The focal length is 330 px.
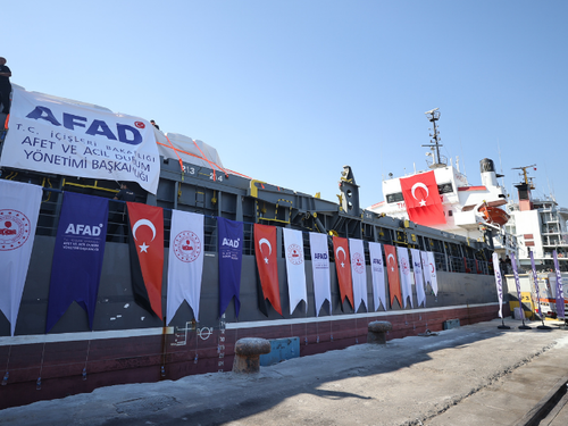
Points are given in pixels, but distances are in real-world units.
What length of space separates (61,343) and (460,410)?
8.09 meters

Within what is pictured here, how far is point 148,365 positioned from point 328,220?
11.2m

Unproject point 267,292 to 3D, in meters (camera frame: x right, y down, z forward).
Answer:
(-0.62, 2.82, 11.56)

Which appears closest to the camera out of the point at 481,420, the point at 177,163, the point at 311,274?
the point at 481,420

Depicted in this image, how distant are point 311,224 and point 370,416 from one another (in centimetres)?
1070

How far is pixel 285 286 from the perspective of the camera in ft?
41.0

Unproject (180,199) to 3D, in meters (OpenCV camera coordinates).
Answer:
(-3.65, -0.48, 11.15)

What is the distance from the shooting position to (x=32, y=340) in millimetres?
6415

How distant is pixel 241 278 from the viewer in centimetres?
1100

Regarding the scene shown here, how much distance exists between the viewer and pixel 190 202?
1146cm

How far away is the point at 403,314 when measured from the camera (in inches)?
741

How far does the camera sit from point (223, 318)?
10097mm

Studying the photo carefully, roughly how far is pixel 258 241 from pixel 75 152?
6.30 meters

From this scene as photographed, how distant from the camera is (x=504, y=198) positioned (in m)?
32.0

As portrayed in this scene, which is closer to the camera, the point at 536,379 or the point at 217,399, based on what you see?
the point at 217,399

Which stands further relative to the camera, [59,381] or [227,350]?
[227,350]

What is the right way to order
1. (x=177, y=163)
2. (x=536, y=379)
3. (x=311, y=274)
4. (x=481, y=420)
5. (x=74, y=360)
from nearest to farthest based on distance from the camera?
(x=481, y=420)
(x=74, y=360)
(x=536, y=379)
(x=177, y=163)
(x=311, y=274)

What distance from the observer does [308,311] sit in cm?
1303

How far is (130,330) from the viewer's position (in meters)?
7.90

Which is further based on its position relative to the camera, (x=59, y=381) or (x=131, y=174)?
(x=131, y=174)

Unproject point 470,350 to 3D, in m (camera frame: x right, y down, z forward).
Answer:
(6.72, 4.99, 12.44)

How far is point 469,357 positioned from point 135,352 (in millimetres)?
10271

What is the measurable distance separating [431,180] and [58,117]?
107 feet
